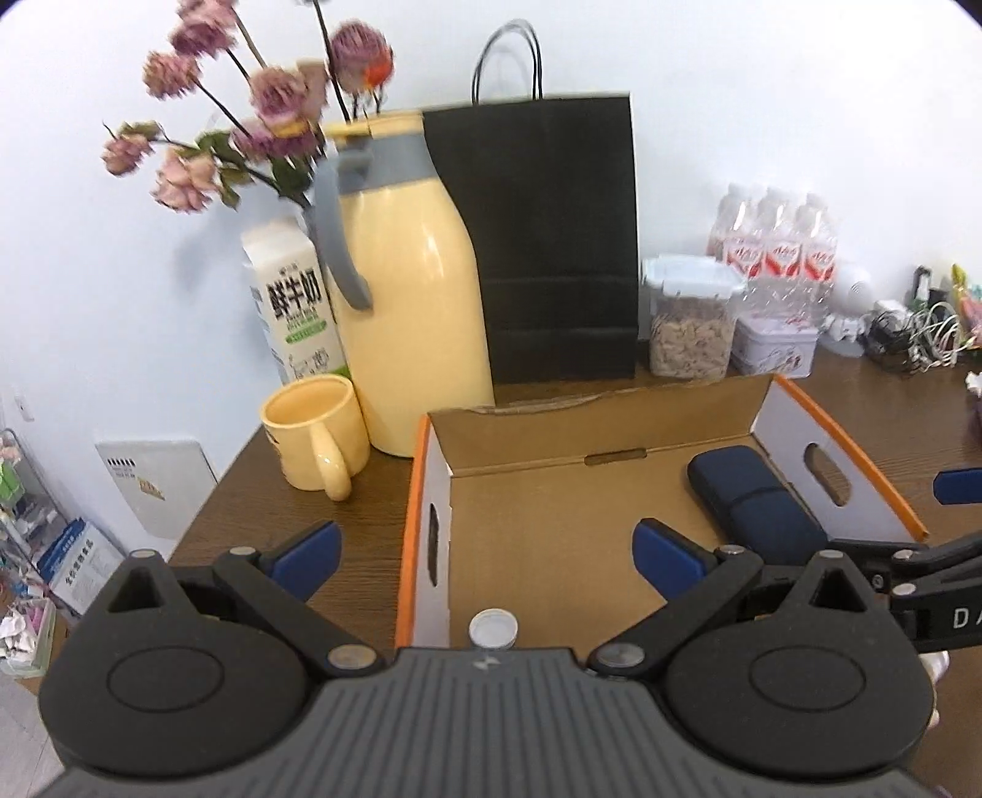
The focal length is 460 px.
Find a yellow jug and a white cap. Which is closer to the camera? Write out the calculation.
Yellow jug: at (393, 242), depth ≈ 34.4 cm
White cap: at (492, 630), depth ≈ 26.3 cm
Comparison: 26.3 < 34.4
Answer: white cap
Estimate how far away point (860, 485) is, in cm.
25.4
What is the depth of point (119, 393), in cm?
77.4
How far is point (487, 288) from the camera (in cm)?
50.4
